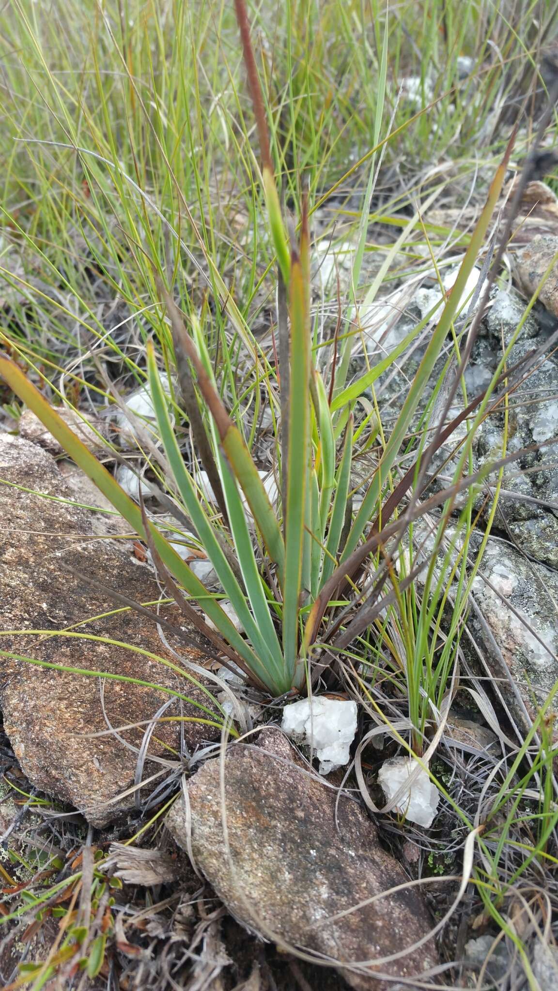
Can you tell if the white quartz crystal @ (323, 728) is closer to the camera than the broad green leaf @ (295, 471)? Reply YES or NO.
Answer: NO
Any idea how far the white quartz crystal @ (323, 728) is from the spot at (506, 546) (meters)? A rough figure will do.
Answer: 0.19
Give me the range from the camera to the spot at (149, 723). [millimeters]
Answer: 420
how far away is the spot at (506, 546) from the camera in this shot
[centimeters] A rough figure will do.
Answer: 50
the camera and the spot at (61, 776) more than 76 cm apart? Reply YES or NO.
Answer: NO
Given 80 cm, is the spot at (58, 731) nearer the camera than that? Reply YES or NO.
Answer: YES
